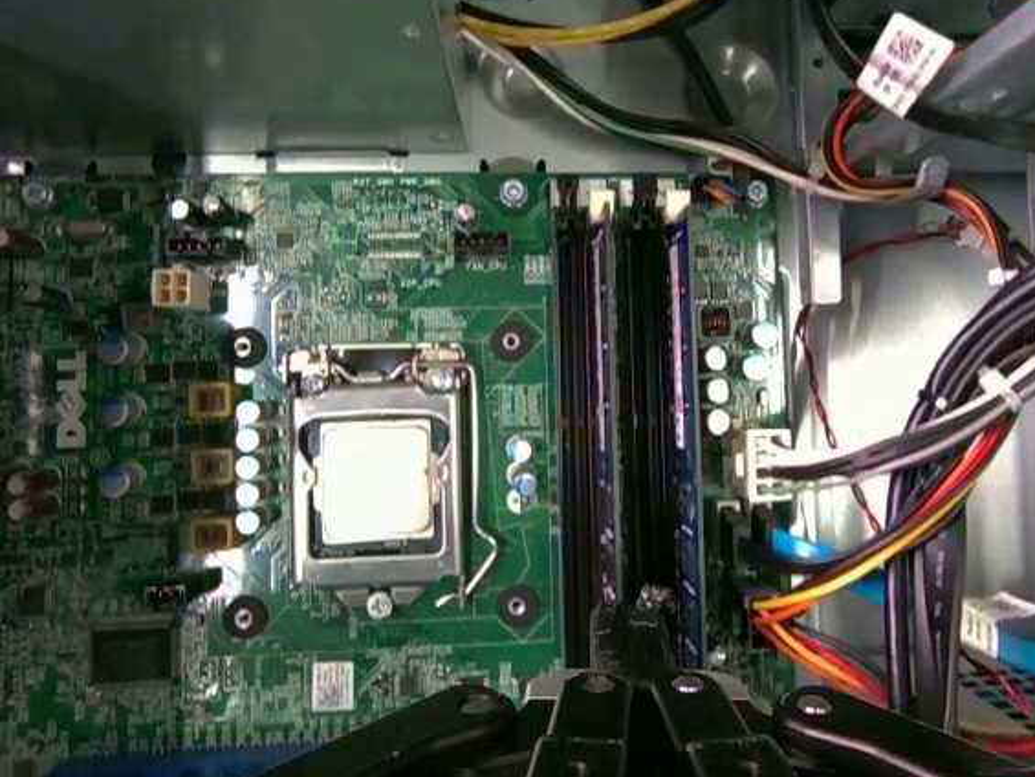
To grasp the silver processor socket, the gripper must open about 5 cm.
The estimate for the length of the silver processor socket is 7 cm.
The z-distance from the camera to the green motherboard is 21 cm.
